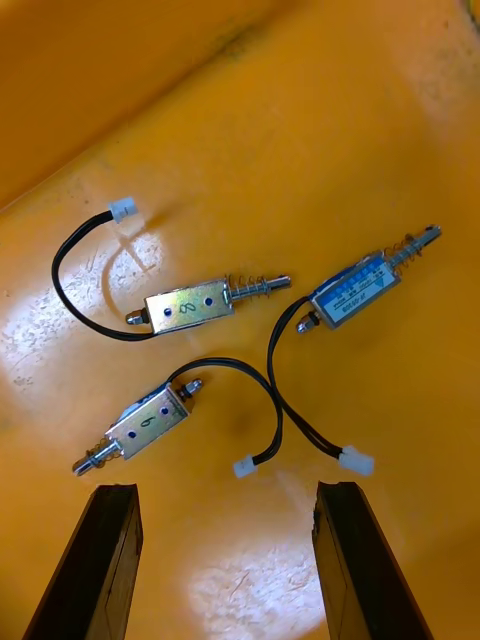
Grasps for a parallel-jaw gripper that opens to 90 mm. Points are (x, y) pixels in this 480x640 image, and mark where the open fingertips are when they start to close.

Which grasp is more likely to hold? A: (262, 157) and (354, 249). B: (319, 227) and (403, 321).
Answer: B

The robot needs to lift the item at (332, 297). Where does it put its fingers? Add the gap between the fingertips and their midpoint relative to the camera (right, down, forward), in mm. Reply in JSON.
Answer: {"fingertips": [[336, 235], [391, 315]], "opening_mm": 37, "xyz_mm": [50, -13, 148]}

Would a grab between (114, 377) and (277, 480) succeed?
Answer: Yes

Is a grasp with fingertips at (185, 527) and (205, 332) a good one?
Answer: No

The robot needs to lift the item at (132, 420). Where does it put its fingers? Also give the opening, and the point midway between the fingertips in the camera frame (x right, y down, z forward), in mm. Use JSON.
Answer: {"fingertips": [[91, 392], [300, 459]], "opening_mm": 86, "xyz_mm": [-13, 46, 154]}

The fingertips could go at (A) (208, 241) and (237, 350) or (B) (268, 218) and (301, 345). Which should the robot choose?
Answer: A

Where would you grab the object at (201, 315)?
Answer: [[209, 250], [233, 342]]

